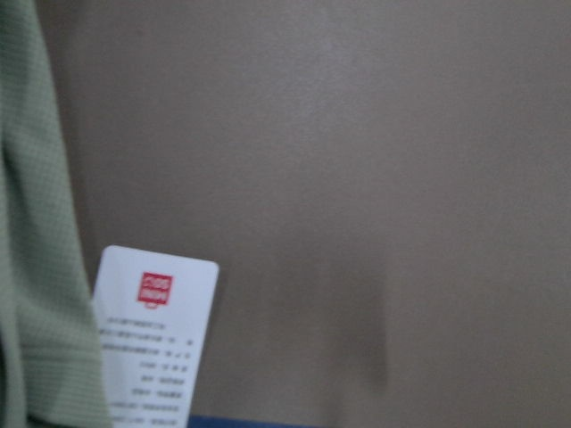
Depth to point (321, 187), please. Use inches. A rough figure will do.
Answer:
7 inches.
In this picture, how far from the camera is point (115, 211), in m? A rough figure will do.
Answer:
0.15 metres.
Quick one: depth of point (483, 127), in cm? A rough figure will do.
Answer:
21 centimetres.
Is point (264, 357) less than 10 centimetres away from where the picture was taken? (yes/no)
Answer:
No.
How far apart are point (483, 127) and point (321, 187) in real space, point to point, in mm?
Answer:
94 millimetres.
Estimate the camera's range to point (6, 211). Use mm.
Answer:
135 millimetres.
